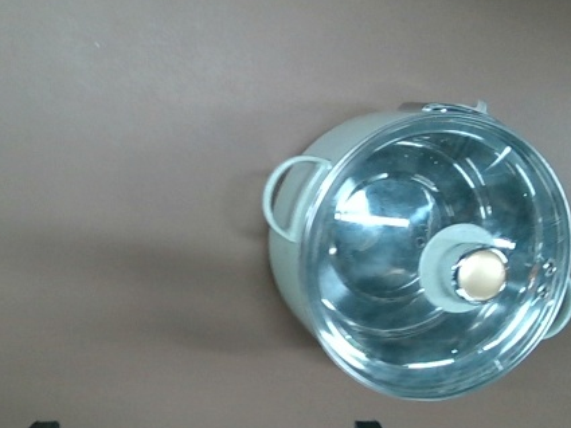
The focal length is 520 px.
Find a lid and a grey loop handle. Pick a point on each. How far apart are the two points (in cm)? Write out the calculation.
Lid: pixel (434, 258), depth ~ 39.5 cm
Grey loop handle: pixel (288, 232), depth ~ 43.4 cm
Offset in the image plane ~ 11.0 cm
Depth offset = 43.4 - 39.5 = 3.9 cm
Total distance = sqrt(offset in the image plane**2 + depth offset**2) = sqrt(11.0**2 + 3.9**2) = 11.7 cm
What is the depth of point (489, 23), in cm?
54.7
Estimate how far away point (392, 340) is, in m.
0.514
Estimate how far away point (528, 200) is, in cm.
46.7
